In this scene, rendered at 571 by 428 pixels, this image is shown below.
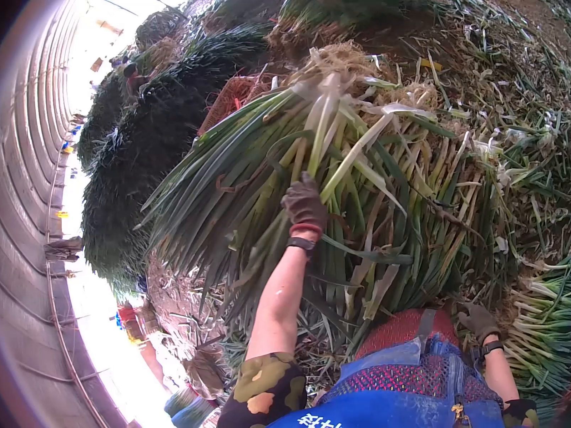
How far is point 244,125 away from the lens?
607mm

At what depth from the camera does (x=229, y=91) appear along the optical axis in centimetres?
146.1

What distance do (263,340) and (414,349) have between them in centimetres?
22.2

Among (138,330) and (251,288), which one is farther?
(138,330)

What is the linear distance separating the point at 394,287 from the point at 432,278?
0.16 metres

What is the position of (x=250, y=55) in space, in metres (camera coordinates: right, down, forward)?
(-0.386, -1.476, 1.660)

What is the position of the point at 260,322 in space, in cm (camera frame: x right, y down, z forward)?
(-4.4, 16.8, 31.5)

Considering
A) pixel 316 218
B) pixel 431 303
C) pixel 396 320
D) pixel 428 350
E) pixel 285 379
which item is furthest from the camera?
pixel 431 303

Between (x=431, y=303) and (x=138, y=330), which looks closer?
(x=431, y=303)

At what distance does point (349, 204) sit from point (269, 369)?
1.600 ft

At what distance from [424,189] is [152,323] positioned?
2.99 meters

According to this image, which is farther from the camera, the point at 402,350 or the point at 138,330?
the point at 138,330

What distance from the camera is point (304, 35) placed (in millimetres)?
1312

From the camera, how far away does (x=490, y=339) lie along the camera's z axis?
0.27 meters

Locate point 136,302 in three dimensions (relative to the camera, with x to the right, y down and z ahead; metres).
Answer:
(-2.289, 1.262, 2.543)

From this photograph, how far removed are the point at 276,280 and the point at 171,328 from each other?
2422mm

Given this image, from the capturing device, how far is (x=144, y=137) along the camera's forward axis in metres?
1.57

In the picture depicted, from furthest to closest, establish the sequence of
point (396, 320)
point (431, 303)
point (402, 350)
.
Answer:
point (431, 303)
point (396, 320)
point (402, 350)

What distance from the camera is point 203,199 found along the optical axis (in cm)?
63.7

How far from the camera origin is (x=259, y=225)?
0.63m

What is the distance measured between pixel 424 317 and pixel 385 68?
933 millimetres

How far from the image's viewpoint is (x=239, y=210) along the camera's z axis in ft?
2.15

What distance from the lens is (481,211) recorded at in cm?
59.8
